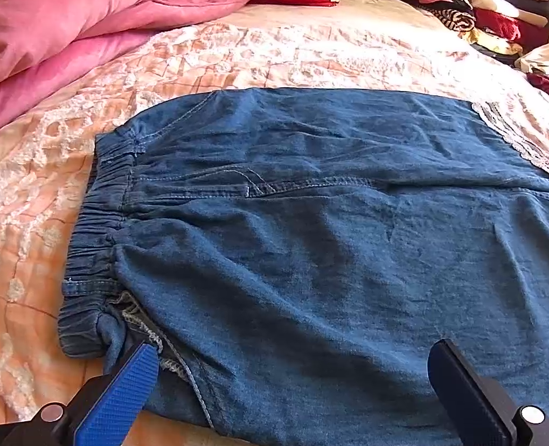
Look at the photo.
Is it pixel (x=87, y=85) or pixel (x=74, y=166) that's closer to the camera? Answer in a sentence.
Comparing pixel (x=87, y=85) with pixel (x=74, y=166), the nearer to the camera is pixel (x=74, y=166).
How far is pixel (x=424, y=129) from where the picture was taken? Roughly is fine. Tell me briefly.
The depth at pixel (x=424, y=129) is 33 cm.
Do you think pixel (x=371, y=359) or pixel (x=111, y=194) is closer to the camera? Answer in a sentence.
From the camera's viewpoint, the closer of pixel (x=371, y=359) and pixel (x=111, y=194) is pixel (x=371, y=359).
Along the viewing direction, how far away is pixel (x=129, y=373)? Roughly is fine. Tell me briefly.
Along the camera's viewing axis, pixel (x=129, y=373) is 8 cm out.
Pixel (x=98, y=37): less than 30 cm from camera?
nope
